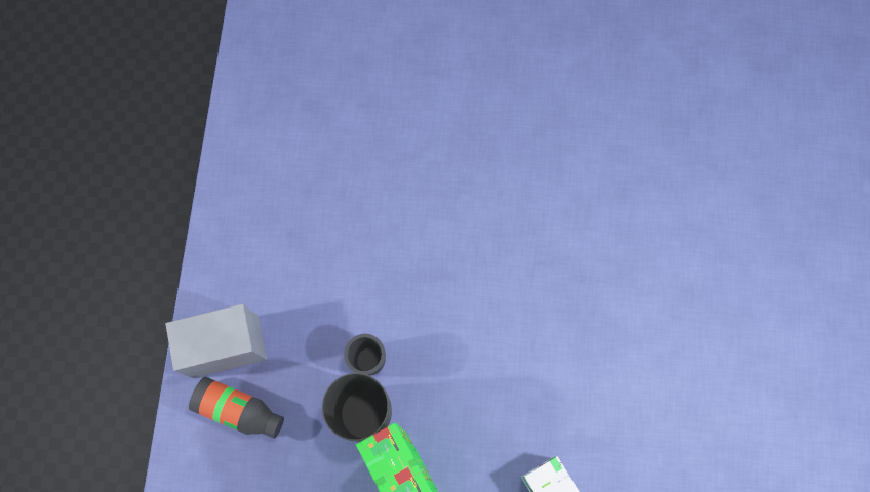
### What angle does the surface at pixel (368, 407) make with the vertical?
About 90°.

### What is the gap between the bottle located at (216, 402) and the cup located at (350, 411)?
About 0.070 meters.

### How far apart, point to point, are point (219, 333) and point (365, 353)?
About 0.197 meters.

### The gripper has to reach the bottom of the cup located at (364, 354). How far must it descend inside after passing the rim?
About 0.059 meters.

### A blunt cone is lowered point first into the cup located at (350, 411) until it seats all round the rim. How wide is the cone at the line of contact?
About 0.078 meters.

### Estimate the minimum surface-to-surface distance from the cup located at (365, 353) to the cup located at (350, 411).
About 0.005 meters.

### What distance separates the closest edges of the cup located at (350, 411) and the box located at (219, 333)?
About 0.115 meters.

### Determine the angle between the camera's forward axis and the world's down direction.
About 15°.

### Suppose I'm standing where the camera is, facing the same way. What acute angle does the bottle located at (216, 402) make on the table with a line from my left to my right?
About 22°.

